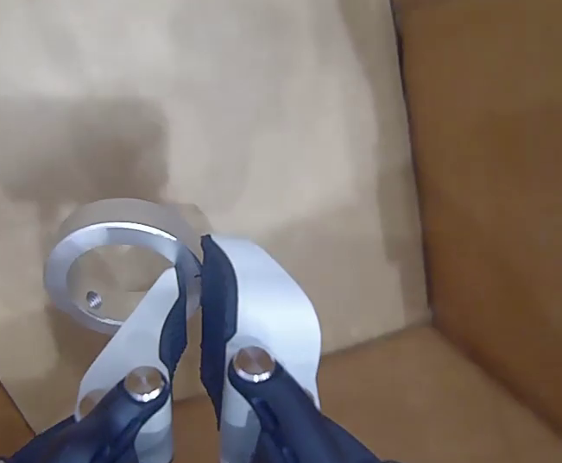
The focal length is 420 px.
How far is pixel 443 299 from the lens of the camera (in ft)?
0.656

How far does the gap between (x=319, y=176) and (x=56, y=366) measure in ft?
0.492

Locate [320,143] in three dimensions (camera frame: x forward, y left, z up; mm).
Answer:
(175, -14, 36)

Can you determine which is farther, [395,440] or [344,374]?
[344,374]

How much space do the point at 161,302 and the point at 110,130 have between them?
81mm

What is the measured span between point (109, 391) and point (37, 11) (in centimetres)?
13.2

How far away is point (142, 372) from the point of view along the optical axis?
0.083m

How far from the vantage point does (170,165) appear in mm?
162

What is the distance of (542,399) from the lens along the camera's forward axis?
0.152 m

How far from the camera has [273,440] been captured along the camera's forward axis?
0.077 metres

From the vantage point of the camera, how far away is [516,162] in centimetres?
13.3

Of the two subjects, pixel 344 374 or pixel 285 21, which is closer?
pixel 285 21

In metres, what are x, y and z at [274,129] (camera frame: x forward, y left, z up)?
(0.168, 0.004, 0.040)

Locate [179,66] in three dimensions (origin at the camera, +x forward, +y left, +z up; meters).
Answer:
(0.152, 0.038, 0.061)

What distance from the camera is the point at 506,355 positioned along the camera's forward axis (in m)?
0.166

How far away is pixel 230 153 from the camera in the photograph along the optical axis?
0.546 ft

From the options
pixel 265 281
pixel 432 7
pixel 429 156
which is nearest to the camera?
pixel 265 281

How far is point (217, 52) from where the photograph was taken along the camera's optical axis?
154 mm

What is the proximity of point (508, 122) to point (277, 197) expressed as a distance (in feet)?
0.277

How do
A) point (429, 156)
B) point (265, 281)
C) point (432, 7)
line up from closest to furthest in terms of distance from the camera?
1. point (265, 281)
2. point (432, 7)
3. point (429, 156)

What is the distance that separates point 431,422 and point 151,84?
167 mm

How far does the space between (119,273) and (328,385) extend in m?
0.108
